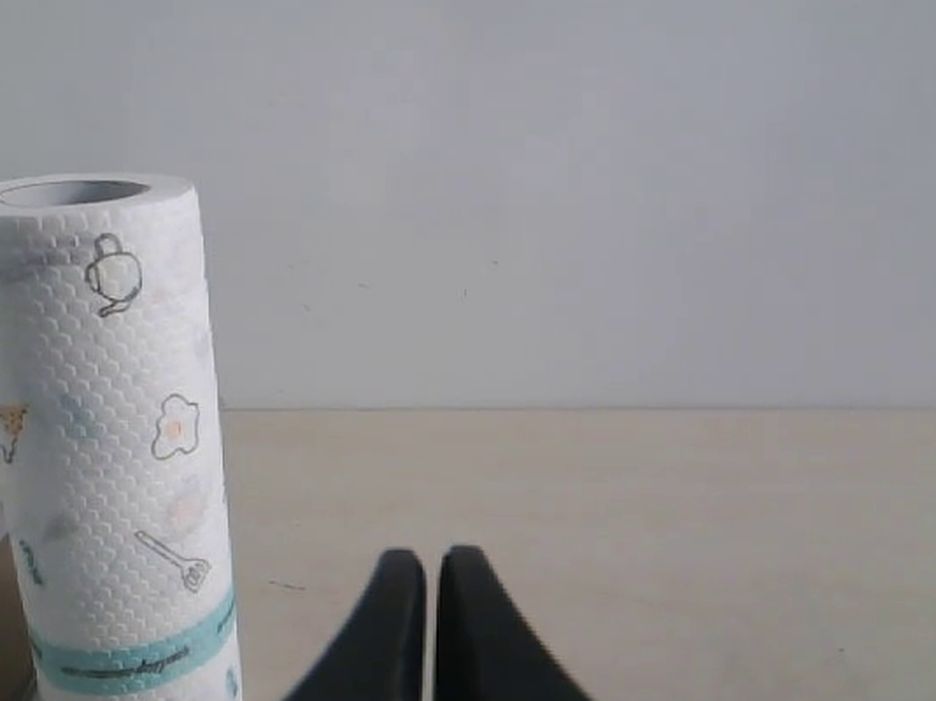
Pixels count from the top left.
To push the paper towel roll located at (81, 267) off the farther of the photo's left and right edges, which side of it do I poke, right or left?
Left
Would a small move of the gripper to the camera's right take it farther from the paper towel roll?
Yes
